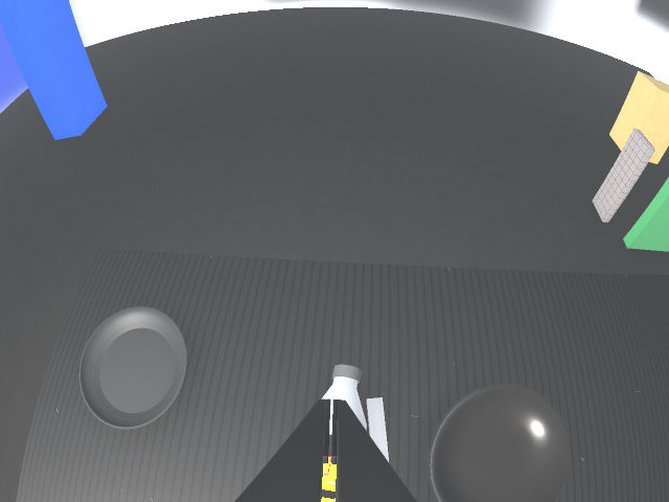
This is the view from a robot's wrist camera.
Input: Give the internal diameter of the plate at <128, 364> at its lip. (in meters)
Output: 0.165
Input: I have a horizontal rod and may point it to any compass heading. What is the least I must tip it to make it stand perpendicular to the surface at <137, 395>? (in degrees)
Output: 90
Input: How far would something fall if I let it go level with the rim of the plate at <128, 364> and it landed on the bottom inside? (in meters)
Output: 0.018
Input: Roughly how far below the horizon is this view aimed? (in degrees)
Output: 53
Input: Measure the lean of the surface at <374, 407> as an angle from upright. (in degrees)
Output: 90
